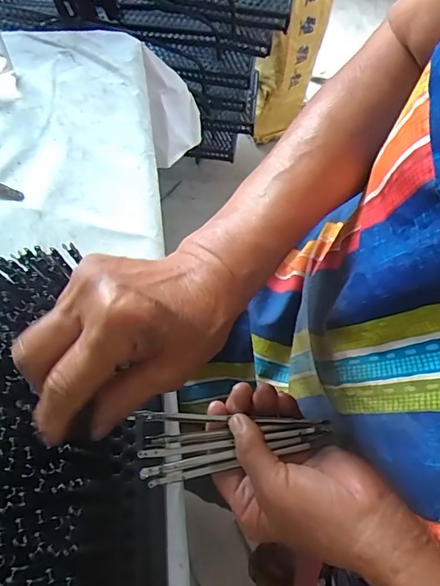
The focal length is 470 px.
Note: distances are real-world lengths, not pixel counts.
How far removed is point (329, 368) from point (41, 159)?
0.421 metres

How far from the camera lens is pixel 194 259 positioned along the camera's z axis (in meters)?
0.265

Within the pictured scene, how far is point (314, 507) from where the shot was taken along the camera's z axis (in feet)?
0.849

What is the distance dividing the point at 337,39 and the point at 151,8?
0.921m

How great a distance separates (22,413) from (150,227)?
0.898 feet

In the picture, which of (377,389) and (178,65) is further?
(178,65)

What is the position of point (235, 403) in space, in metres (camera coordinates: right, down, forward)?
(0.010, 0.076, 0.318)

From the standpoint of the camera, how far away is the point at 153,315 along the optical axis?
22.0 centimetres

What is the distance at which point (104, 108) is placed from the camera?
1.897ft

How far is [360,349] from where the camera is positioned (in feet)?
0.888

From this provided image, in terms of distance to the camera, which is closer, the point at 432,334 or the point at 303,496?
the point at 432,334

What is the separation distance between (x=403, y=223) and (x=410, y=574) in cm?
18.4

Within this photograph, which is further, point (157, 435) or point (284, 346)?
point (284, 346)

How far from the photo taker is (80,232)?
0.498 m

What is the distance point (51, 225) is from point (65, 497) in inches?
12.80

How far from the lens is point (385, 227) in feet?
0.749

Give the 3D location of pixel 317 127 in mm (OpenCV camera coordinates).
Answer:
(61, -104, 293)

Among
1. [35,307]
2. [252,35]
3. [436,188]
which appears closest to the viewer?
[436,188]

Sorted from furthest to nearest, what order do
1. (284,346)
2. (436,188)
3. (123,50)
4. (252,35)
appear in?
(252,35) → (123,50) → (284,346) → (436,188)

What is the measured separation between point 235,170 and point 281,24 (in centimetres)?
47.1

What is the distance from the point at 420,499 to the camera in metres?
0.221

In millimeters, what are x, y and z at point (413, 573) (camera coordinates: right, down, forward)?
(102, 148, 244)

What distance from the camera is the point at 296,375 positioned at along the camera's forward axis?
38.1 centimetres
